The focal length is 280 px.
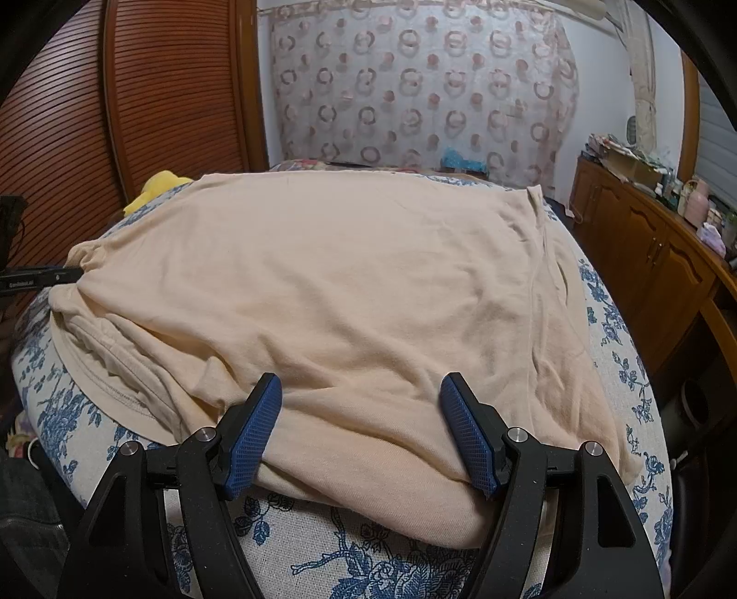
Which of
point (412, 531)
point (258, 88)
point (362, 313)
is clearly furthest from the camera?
point (258, 88)

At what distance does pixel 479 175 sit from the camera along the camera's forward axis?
159.0 centimetres

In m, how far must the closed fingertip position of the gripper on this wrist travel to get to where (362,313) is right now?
0.043

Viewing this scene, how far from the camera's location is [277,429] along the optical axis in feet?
0.319

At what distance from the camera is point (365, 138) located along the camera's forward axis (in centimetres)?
185.6

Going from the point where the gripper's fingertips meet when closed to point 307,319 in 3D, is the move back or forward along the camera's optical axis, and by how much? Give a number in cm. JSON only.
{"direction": "forward", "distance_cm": 2.6}

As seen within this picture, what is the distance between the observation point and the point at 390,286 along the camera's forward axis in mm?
174

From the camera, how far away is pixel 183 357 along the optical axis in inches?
4.66

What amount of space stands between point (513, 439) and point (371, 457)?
0.047 m

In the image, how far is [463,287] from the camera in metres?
0.158

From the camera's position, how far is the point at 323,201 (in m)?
0.291

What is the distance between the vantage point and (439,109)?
1.570 metres

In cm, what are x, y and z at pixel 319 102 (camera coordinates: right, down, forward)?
(-31.3, -154.2, 174.5)

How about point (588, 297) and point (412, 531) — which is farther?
point (588, 297)

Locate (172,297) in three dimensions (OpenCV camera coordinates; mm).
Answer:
(-129, -5, 163)

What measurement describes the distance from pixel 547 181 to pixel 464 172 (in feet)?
2.183

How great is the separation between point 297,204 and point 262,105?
2.242 metres

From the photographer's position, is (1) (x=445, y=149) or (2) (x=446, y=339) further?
(1) (x=445, y=149)

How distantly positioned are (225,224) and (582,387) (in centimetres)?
31.2

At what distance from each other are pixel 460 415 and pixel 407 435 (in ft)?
0.065

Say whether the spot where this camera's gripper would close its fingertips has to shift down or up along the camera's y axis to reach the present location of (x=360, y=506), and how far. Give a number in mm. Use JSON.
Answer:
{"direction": "down", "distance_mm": 27}

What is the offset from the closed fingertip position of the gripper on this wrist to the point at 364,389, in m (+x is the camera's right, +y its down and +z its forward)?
(0.001, -0.002, -0.017)

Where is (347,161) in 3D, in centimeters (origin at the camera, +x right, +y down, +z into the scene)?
(-10.2, -111.9, 201.4)

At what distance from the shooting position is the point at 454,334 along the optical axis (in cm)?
14.1

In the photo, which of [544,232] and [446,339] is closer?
[446,339]

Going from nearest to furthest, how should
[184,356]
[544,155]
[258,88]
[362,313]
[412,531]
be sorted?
[412,531]
[184,356]
[362,313]
[544,155]
[258,88]

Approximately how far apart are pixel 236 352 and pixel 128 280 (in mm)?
172
